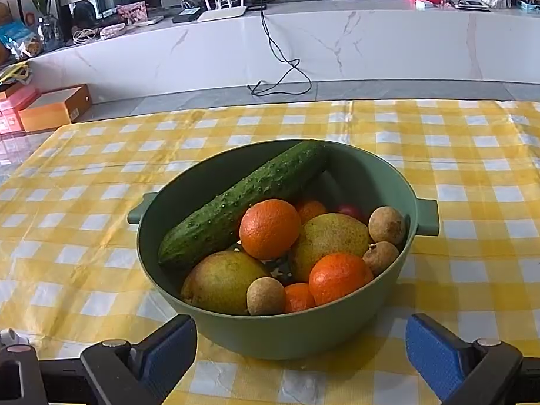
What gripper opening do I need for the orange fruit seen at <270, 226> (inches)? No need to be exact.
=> 2
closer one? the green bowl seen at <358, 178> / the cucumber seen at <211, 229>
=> cucumber
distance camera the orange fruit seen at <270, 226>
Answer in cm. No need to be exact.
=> 30
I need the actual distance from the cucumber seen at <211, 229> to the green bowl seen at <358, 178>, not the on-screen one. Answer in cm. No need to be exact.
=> 13
